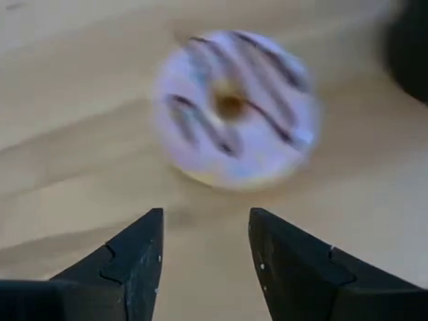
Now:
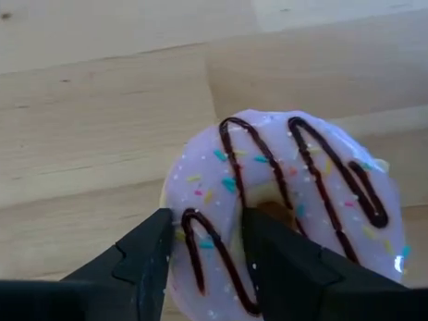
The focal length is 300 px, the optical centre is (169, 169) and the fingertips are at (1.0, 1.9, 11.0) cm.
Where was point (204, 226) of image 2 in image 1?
[188, 105]
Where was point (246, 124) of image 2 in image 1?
[206, 39]
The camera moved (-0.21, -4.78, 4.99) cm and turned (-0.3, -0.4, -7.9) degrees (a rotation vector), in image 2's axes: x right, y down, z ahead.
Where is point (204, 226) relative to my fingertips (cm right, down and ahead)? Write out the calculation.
In image 1: (188, 105)
Lens distortion: small
With the camera's turn undone = (188, 105) rotated by (0.3, 0.4, 7.9) degrees = (199, 107)
Disparity in y = 107 - 226 = -119 px
Pixels from centre = 107 - 169 = -62 px
Depth = (focal length · move down - pixels from centre · move ahead) / disparity = (300 · (-4.78) - (-62) · 4.99) / (-119) = (-1434 - (-309.38)) / (-119) = -1124.62 / (-119) = 9.5 cm
Right of the camera = (x - centre x) · depth / focal length = (204 - 169) · 9.5 / 300 = 1.1 cm
Down from the camera = (y - centre y) · depth / focal length = (226 - 169) · 9.5 / 300 = 1.8 cm
From the fingertips = (right, down, depth) - fingertips = (1.1, 1.8, 9.5) - (1.0, 1.9, 11.0) = (0.1, -0.1, -1.5) cm
Between the fingers? yes
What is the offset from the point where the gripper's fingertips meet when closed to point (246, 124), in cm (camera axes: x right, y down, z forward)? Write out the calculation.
In image 1: (206, 39)
Lens distortion: small
With the camera's turn undone = (206, 39) rotated by (0.3, 0.4, 7.9) degrees = (226, 43)
Disparity in y = 43 - 124 = -81 px
Pixels from centre = 43 - 169 = -126 px
Depth = (focal length · move down - pixels from centre · move ahead) / disparity = (300 · (-4.78) - (-126) · 4.99) / (-81) = (-1434 - (-628.74)) / (-81) = -805.26 / (-81) = 9.9 cm
Right of the camera = (x - centre x) · depth / focal length = (246 - 169) · 9.9 / 300 = 2.5 cm
Down from the camera = (y - centre y) · depth / focal length = (124 - 169) · 9.9 / 300 = -1.5 cm
From the fingertips = (right, down, depth) - fingertips = (2.5, -1.5, 9.9) - (1.0, 1.9, 11.0) = (1.5, -3.4, -1.1) cm
Between the fingers? no
